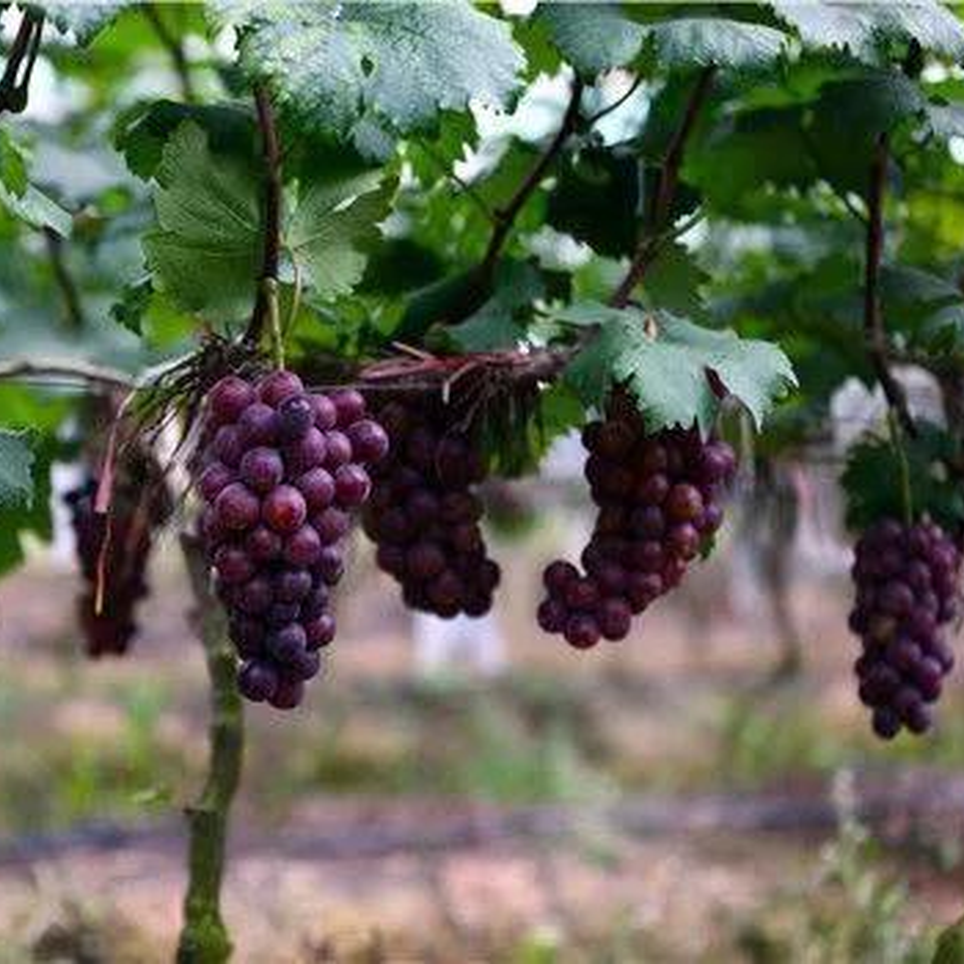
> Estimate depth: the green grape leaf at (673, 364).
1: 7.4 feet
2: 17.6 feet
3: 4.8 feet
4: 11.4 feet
3
